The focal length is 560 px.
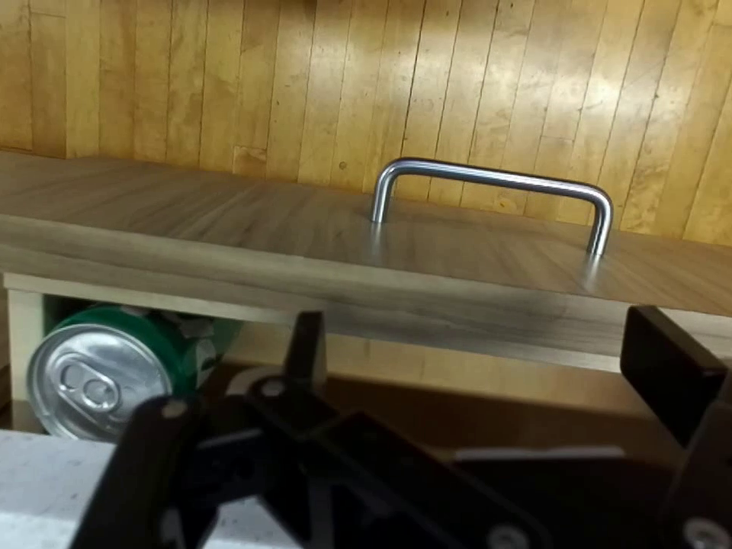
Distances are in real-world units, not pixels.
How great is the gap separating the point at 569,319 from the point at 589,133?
859mm

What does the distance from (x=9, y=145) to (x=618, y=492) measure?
1.13 meters

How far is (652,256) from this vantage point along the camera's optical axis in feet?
0.88

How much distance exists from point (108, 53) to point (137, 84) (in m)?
0.07

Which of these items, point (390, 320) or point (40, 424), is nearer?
point (390, 320)

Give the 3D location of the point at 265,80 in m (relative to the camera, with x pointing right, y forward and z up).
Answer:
(-0.168, 0.931, 0.326)

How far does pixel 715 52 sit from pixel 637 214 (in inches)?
11.21

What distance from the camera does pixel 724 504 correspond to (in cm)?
7.3

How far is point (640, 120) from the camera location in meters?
0.94

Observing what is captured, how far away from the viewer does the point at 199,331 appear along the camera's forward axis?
0.753ft

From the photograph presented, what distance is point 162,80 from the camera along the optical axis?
933 millimetres

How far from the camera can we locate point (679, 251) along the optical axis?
11.50 inches

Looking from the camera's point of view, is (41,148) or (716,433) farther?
(41,148)

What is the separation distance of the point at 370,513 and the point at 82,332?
154mm

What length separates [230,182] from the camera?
294 mm

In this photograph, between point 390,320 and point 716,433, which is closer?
point 716,433

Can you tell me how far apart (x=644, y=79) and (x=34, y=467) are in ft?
3.32

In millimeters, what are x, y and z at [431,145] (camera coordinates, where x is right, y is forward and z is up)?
(114, 958, 224)

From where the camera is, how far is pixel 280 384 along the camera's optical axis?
0.11m

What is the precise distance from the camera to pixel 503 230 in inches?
11.04

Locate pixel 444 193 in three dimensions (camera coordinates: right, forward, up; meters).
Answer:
(0.138, 0.982, 0.144)

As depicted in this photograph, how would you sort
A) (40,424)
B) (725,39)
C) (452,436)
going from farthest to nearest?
(725,39) → (452,436) → (40,424)

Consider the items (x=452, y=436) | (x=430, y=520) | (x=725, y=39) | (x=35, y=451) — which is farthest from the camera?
(x=725, y=39)
